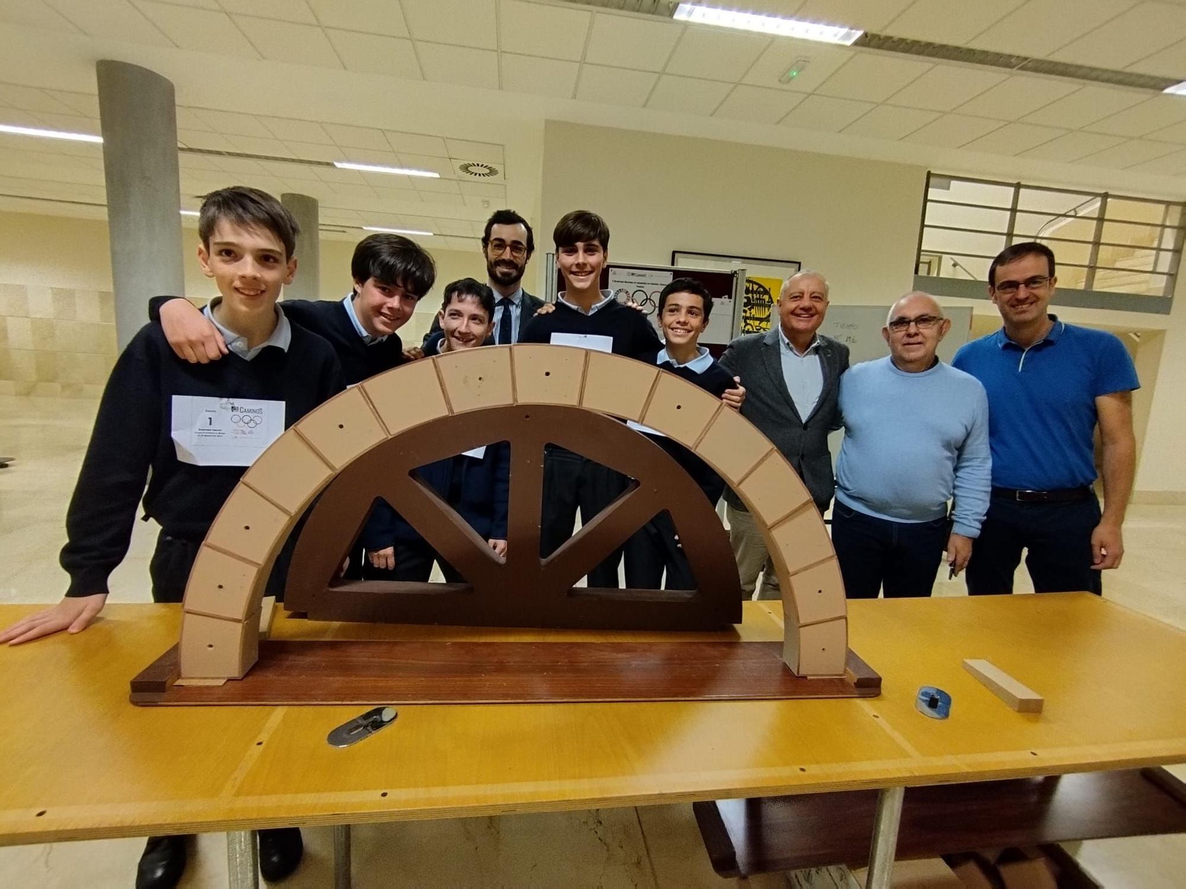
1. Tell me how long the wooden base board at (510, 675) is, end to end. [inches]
I'd put the wooden base board at (510, 675) at 44.9 inches.
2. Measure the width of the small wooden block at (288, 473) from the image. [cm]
11.1 centimetres
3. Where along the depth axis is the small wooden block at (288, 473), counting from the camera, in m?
Roughly 0.892 metres from the viewpoint.
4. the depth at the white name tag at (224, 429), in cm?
Approximately 117.3 centimetres.
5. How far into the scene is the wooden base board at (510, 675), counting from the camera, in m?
0.977 metres or so.
